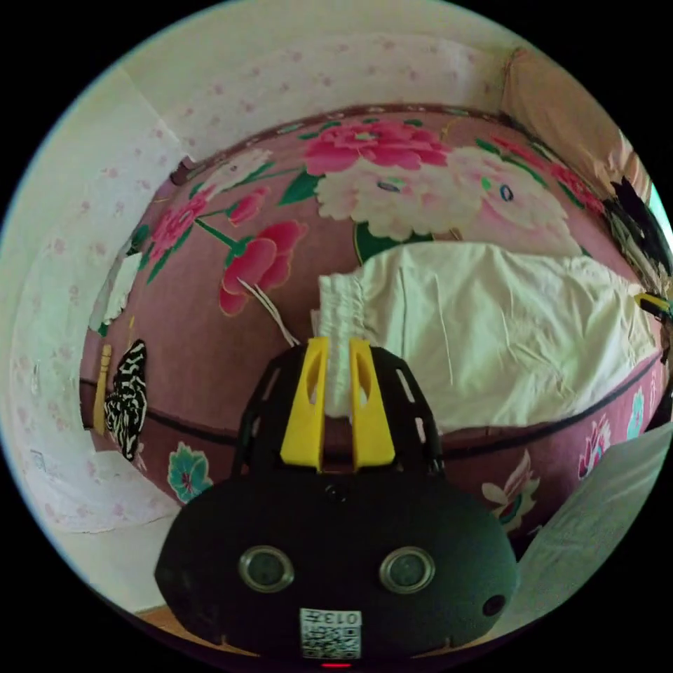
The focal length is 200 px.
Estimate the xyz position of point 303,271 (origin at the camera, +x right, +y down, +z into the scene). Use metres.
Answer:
(-0.061, -0.122, 0.327)

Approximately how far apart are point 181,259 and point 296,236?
415mm

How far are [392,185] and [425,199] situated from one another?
0.298ft

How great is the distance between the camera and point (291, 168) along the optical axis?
0.489 meters

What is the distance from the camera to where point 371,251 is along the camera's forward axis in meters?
0.312

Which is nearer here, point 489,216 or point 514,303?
point 514,303

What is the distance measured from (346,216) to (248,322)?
28.1cm

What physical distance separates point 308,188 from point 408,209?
0.895ft

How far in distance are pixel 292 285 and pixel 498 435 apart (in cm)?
38.0

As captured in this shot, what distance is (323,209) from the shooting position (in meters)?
0.375

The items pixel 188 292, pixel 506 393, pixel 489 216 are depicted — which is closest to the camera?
pixel 506 393

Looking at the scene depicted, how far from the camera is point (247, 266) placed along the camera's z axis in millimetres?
367

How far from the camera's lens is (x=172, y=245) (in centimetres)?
53.5

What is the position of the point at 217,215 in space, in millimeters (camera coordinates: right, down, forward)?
(-392, -411, 494)

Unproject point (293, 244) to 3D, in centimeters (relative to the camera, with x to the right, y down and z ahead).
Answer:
(-8.8, -19.3, 35.7)

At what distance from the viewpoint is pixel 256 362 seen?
11.43 inches

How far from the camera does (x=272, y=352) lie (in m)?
0.288

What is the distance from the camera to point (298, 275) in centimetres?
32.7

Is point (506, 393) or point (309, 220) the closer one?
point (506, 393)

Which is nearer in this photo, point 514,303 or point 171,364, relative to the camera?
point 514,303

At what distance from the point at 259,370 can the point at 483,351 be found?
1.022 ft

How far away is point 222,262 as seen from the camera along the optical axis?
0.396 metres

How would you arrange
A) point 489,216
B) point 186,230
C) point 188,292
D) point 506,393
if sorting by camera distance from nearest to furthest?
point 506,393, point 489,216, point 188,292, point 186,230
